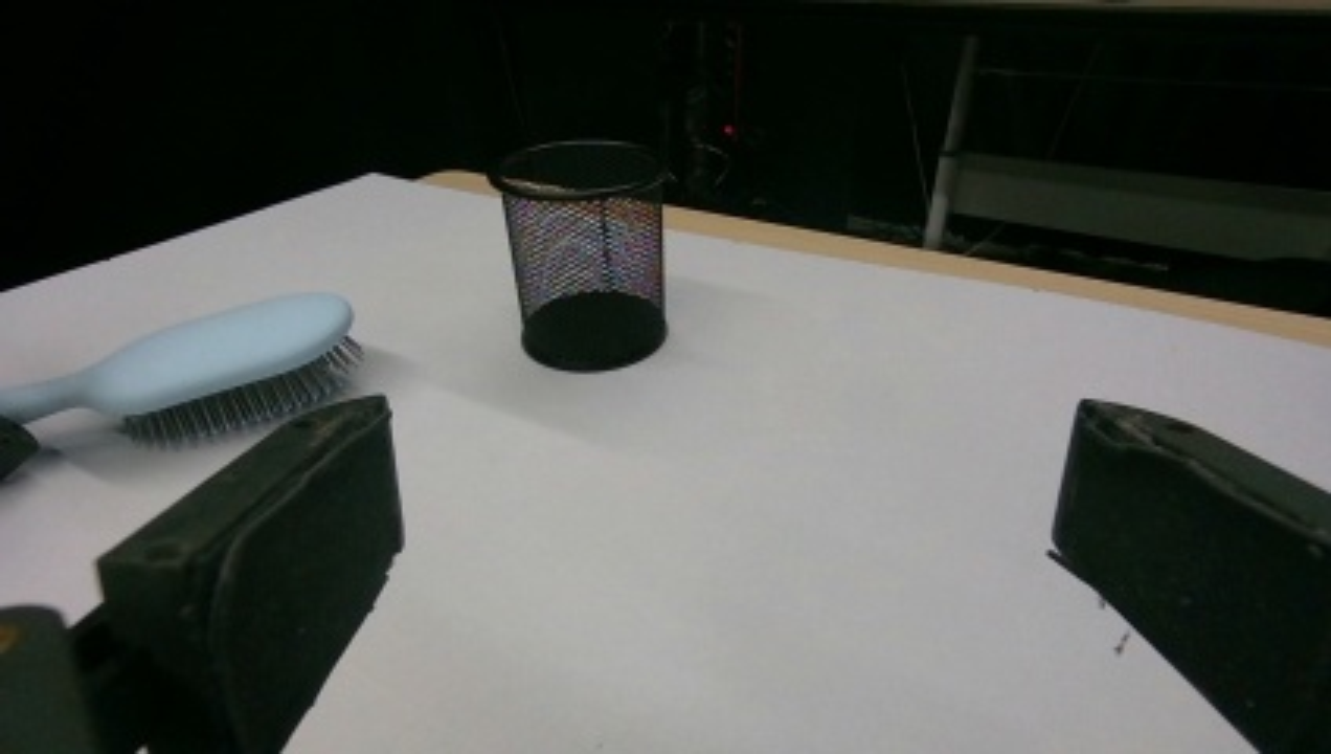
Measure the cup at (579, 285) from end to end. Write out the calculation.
True span: about 12.4 cm
Opposite edges: (576, 142), (581, 368)
Span in the image = sqrt((581 - 576)^2 + (368 - 142)^2) = 226 px
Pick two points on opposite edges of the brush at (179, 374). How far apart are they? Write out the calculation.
True span: about 5.5 cm
Opposite edges: (167, 330), (198, 439)
Span in the image = sqrt((198 - 167)^2 + (439 - 330)^2) = 113 px
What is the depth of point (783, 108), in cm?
188.3
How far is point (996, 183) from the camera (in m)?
1.581
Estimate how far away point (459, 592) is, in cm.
24.2
